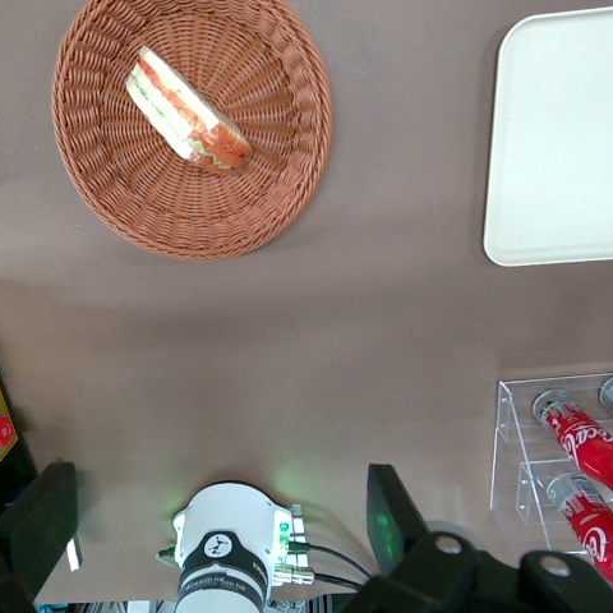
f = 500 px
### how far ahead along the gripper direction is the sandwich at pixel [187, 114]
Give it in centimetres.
33.0 centimetres

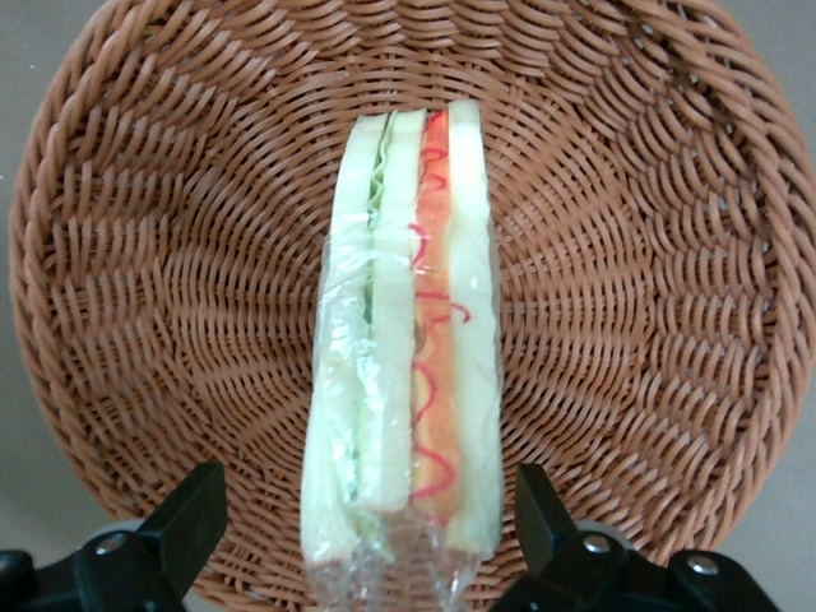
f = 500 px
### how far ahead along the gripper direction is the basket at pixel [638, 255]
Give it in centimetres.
5.8 centimetres

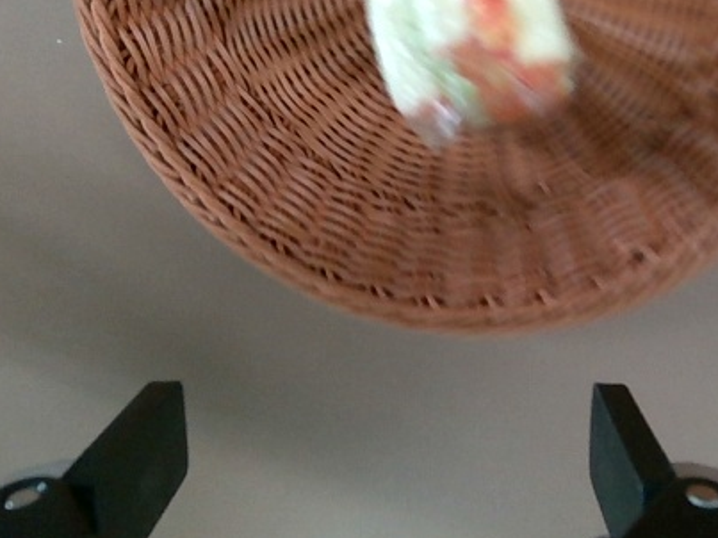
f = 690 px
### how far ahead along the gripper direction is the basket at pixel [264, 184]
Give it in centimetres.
14.9 centimetres

